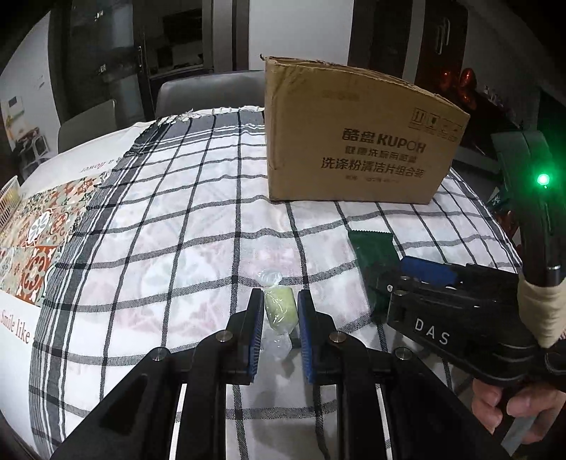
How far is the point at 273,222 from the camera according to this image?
22.4 cm

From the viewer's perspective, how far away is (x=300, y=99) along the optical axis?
6.01 inches

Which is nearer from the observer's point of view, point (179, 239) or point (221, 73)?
point (179, 239)

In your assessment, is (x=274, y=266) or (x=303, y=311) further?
(x=274, y=266)

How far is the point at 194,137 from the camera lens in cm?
37.8

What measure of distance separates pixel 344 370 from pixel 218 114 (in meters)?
0.59

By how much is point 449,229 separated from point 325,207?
182 millimetres

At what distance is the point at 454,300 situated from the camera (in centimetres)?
7.8

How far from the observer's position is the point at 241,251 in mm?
199

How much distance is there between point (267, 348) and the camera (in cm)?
13.5

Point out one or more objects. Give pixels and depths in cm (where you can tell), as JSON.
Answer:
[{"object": "white basket", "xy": [9, 202]}, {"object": "pale green candy", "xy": [280, 311], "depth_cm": 11.5}, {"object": "open-topped cardboard box", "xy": [354, 141], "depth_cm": 18.7}]

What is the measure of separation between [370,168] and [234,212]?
0.16m

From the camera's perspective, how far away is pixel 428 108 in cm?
14.9

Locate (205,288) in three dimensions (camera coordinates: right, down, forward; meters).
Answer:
(-0.063, 0.040, 0.172)

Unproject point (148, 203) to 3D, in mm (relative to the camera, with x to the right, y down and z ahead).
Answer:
(-171, -48, 242)

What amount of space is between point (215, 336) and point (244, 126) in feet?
1.43

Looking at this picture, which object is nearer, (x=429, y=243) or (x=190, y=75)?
(x=429, y=243)

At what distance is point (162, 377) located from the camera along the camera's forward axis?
5.4 centimetres
